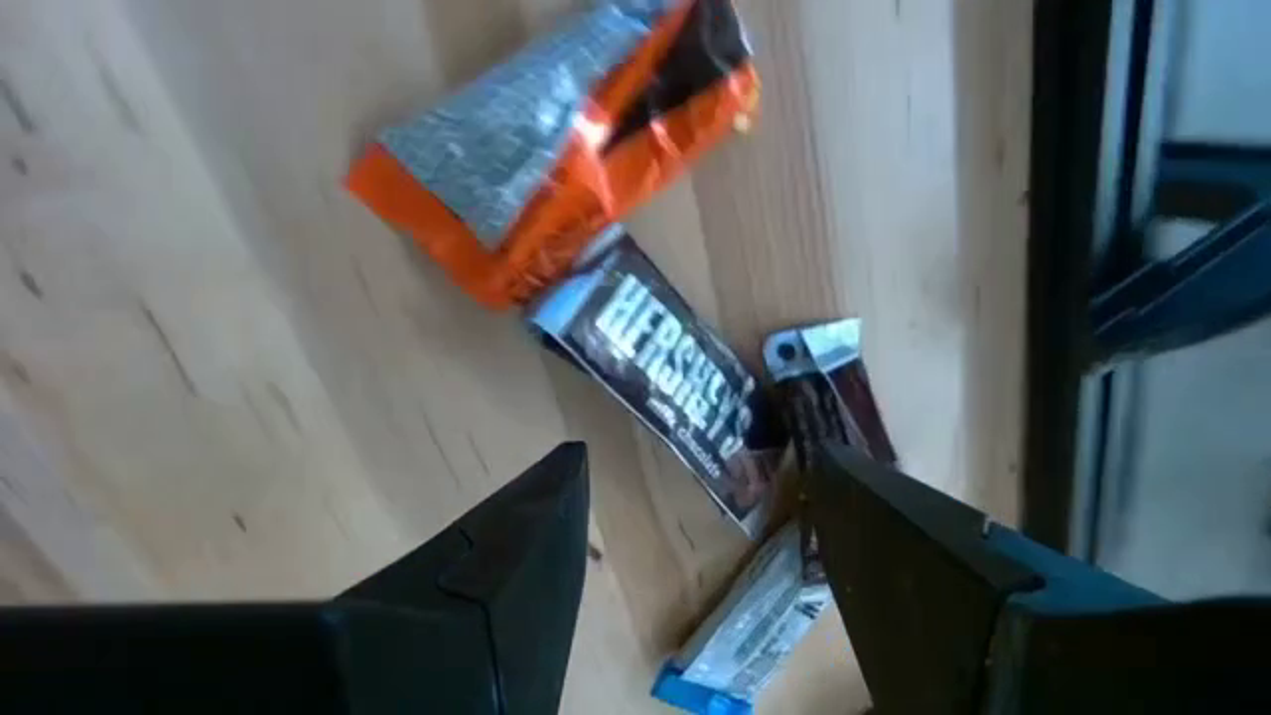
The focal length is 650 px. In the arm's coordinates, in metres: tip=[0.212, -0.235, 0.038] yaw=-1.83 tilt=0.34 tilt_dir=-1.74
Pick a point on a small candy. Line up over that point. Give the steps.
Small candy: pixel (666, 378)
Where the gripper would land: (645, 394)
Gap right in the picture ≈ 0.005 m
Gap up in the picture ≈ 0.002 m
Picture right, in the arm's axes = (cos(yaw), sin(yaw)) = (cos(-1.83), sin(-1.83)) = (-0.256, -0.967)
Picture up, in the arm's axes = (-sin(yaw), cos(yaw)) = (0.967, -0.256)
Move = gap right × picture right + gap up × picture up = 0.005 × (-0.256, -0.967) + 0.002 × (0.967, -0.256) = (0.001, -0.005) m
Goal = tip + move = (0.212, -0.235) + (0.001, -0.005) = (0.213, -0.240) m
Length of the move = √(0.001² + (-0.005)²) = 0.005 m
Lined up already (within 0.02 m)? 0.005 < 0.02, so yes
